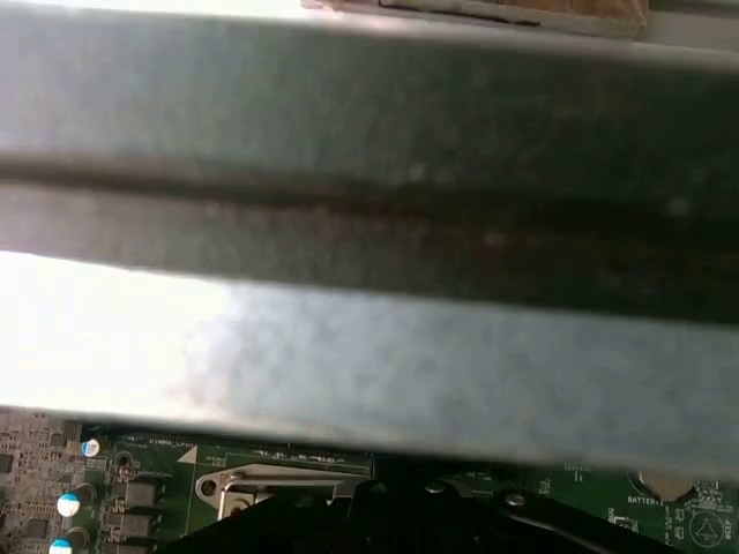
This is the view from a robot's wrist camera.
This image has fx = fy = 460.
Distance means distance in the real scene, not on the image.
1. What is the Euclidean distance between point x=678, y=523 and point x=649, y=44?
20.5cm
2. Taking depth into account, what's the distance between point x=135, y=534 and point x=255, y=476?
4.3cm
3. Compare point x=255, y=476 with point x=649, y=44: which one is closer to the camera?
point x=255, y=476
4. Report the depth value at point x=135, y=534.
15.3cm
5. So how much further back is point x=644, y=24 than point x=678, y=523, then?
4.0cm
